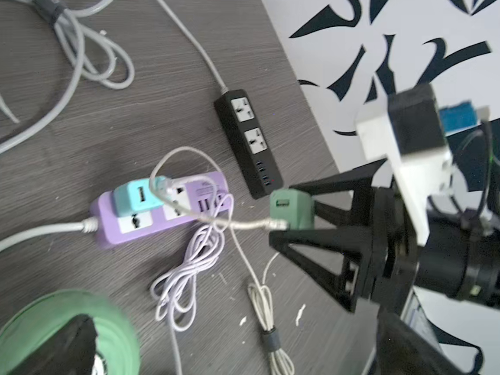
the black power strip depth estimate: 17 in
which farther the green plug adapter vs the mint grinder: The green plug adapter
